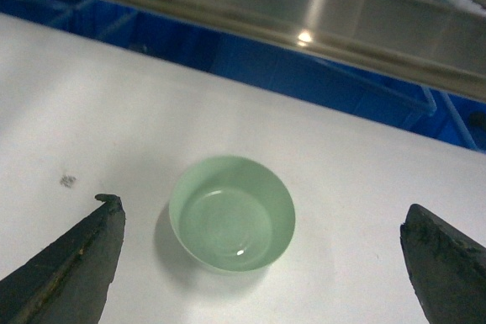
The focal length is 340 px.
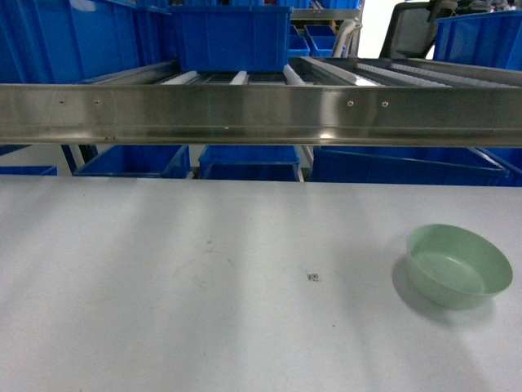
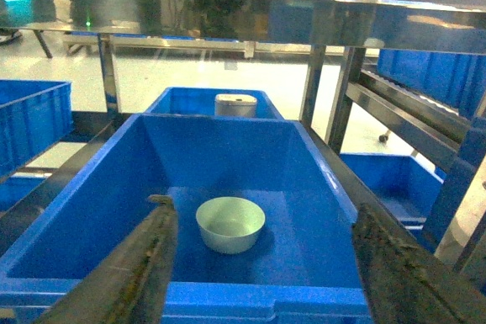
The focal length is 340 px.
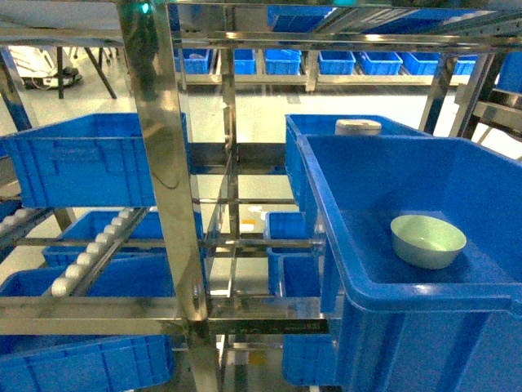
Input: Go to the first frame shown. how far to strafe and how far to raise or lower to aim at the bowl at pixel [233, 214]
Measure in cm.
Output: 1.4 centimetres to the left and 18.1 centimetres down should do it.
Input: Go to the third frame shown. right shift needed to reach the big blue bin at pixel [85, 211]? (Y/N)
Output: N.
